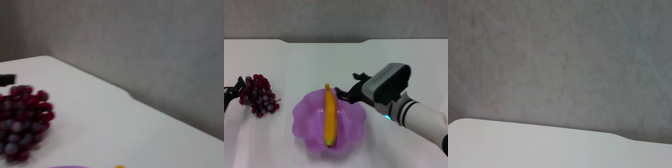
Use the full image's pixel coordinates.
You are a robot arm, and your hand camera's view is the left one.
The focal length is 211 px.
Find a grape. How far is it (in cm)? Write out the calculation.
Position in the image: (22, 120)
Edge pixels: (27, 85), (27, 159)
Size in pixels = 159 − 85 = 74 px
True size ≈ 13.0 cm
Distance = focal length × true size ÷ size in pixels = 211 × 13.0 ÷ 74 = 37.1 cm
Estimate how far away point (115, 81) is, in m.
0.690
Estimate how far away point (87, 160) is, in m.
0.371
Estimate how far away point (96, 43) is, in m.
0.705
